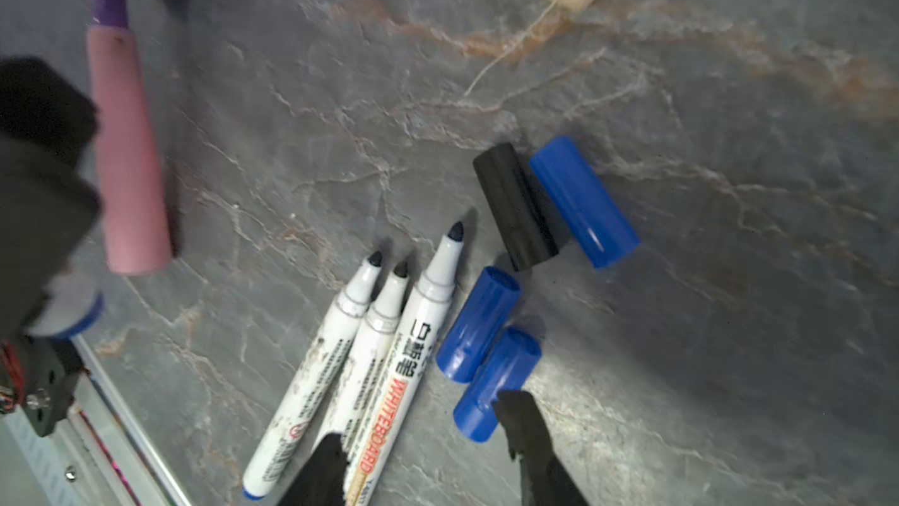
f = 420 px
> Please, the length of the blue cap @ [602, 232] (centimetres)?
About 3.4 cm, I think.
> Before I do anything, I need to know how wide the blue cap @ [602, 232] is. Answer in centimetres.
Roughly 1.3 cm.
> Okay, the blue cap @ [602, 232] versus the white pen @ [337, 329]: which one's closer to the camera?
The blue cap.
